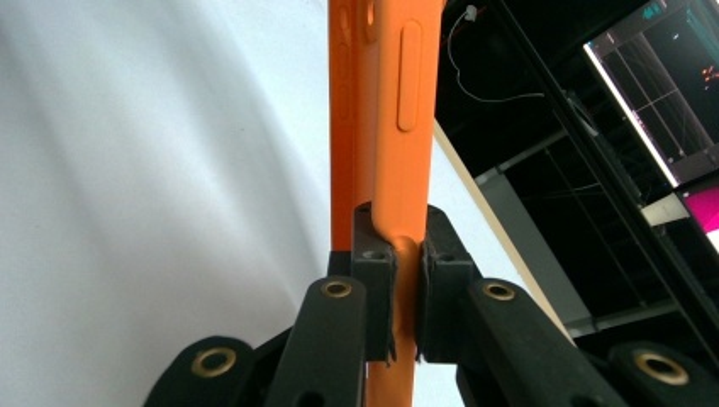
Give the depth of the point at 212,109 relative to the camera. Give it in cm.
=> 19.2 centimeters.
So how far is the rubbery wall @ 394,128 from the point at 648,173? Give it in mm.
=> 1489 millimeters.
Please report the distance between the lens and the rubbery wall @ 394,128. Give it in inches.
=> 2.8 inches.
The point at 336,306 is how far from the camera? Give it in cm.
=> 6.4 centimeters.
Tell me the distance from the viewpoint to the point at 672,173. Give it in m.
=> 1.174 meters.
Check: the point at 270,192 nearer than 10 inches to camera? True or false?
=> True.
